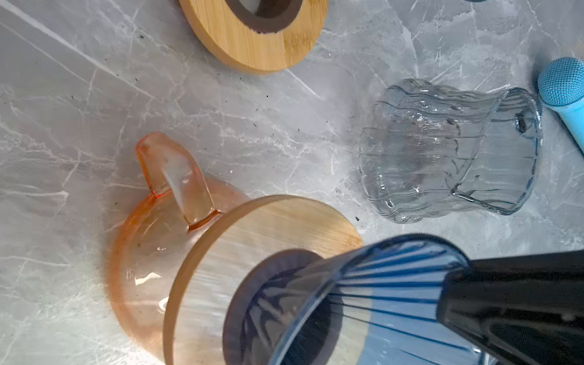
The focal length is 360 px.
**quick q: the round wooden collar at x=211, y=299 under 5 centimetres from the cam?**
no

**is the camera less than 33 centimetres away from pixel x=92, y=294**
yes

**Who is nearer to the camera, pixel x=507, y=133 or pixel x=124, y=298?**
pixel x=124, y=298

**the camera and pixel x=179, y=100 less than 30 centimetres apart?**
yes

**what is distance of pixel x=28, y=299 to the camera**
17.1 centimetres

